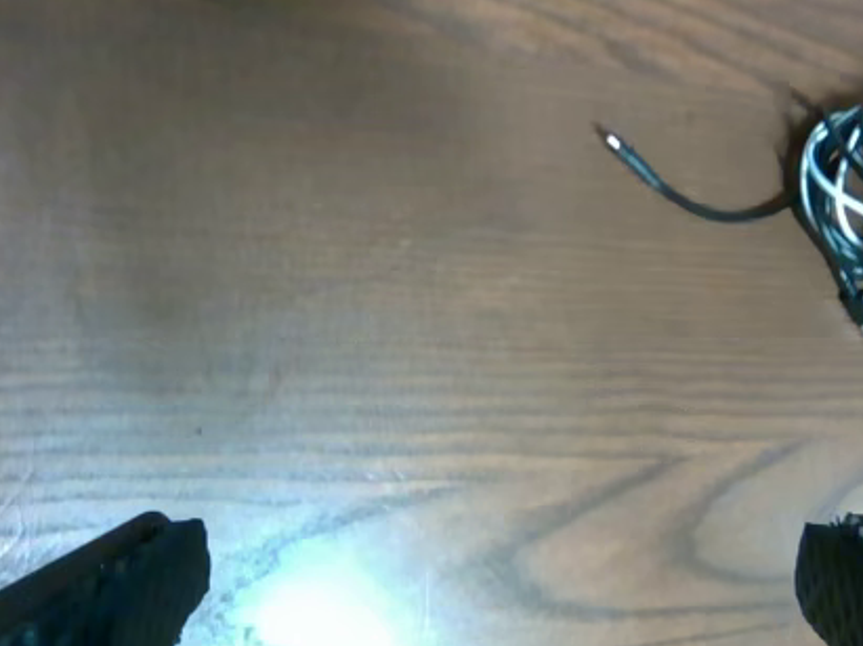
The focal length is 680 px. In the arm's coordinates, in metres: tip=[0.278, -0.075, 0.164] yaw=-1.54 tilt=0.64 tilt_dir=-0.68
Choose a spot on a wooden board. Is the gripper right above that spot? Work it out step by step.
Wooden board: pixel (267, 284)
Going straight down, the gripper lands at: (300, 412)
Offset right in the picture ≈ -0.012 m
Offset up in the picture ≈ 0.046 m
Picture right, in the arm's axes = (cos(yaw), sin(yaw)) = (cos(-1.54), sin(-1.54)) = (0.031, -1.000)
Picture up, in the arm's axes = (-sin(yaw), cos(yaw)) = (1.000, 0.031)
Move = offset right × picture right + offset up × picture up = -0.012 × (0.031, -1.000) + 0.046 × (1.000, 0.031) = (0.046, 0.013) m
Goal = tip + move = (0.278, -0.075) + (0.046, 0.013) = (0.324, -0.062) m
Length of the move = √(0.046² + 0.013²) = 0.048 m
Lined up (within 0.02 m)? 0.048 ≥ 0.02, so no
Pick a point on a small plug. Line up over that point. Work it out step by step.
Small plug: pixel (861, 303)
Going straight down, the gripper lands at: (300, 412)
Offset right in the picture ≈ 0.287 m
Offset up in the picture ≈ 0.045 m
Picture right, in the arm's axes = (cos(yaw), sin(yaw)) = (cos(-1.54), sin(-1.54)) = (0.031, -1.000)
Picture up, in the arm's axes = (-sin(yaw), cos(yaw)) = (1.000, 0.031)
Move = offset right × picture right + offset up × picture up = 0.287 × (0.031, -1.000) + 0.045 × (1.000, 0.031) = (0.054, -0.286) m
Goal = tip + move = (0.278, -0.075) + (0.054, -0.286) = (0.332, -0.361) m
Length of the move = √(0.054² + (-0.286)²) = 0.291 m
Lined up before the move (within 0.02 m)? 0.291 ≥ 0.02, so no
